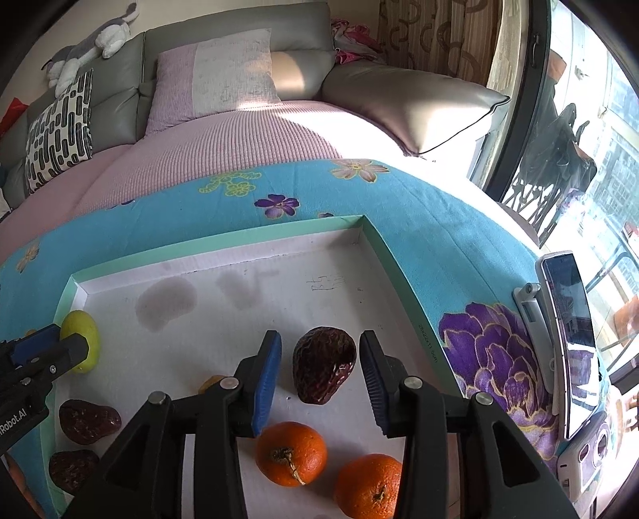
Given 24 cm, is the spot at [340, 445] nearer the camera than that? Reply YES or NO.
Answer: YES.
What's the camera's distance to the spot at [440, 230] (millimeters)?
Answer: Around 235 mm.
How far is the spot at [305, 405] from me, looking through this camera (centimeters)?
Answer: Around 13 cm.
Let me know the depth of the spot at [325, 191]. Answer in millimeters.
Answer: Around 273 mm.
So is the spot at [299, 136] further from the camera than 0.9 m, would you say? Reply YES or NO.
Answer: NO.
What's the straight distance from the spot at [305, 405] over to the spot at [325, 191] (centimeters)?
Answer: Around 22 cm.
